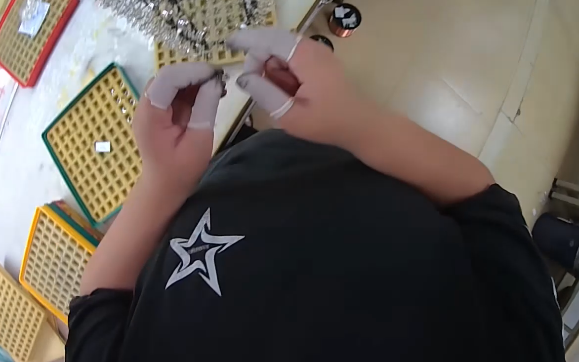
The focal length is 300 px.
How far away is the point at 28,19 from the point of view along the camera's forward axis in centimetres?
48.0

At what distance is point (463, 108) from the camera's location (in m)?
1.34

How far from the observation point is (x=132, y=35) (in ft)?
1.77

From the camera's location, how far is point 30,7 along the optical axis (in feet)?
1.54

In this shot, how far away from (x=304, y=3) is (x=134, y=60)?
0.38m

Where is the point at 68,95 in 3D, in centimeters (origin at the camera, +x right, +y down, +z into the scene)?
(-51.7, -20.4, 55.8)

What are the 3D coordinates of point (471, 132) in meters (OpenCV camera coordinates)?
(0.950, -0.241, 1.357)

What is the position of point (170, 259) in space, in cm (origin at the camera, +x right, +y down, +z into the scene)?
(-9.5, 6.4, 22.6)

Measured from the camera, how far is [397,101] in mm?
1329

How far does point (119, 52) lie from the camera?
553 mm

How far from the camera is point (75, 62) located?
53.9 cm

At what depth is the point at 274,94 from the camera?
0.722 feet

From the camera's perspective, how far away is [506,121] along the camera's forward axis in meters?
1.35
